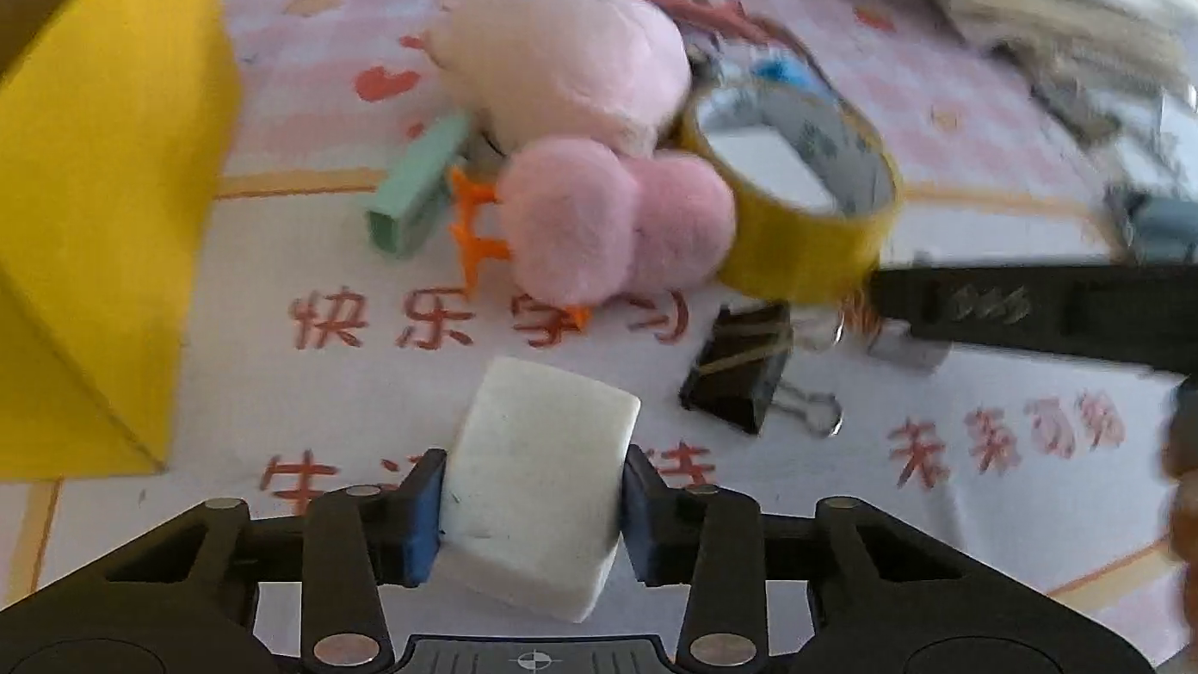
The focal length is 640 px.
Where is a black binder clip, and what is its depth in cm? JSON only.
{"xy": [743, 367], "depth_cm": 19.0}
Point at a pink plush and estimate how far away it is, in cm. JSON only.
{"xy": [604, 222], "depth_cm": 18.2}
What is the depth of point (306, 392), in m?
0.196
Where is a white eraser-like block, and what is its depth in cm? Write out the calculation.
Pixel: (543, 451)
Edge pixels: (504, 600), (570, 373)
Span in pixels = sqrt((570 - 504)**2 + (600 - 373)**2) = 236 px
Actual span ~ 5.3 cm
Depth = focal length * actual span / span in pixels = 640 * 5.3 / 236 = 14.4 cm
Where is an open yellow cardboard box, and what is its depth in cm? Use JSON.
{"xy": [20, 229], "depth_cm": 10.9}
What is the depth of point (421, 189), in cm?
22.4
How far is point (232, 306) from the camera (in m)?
0.215
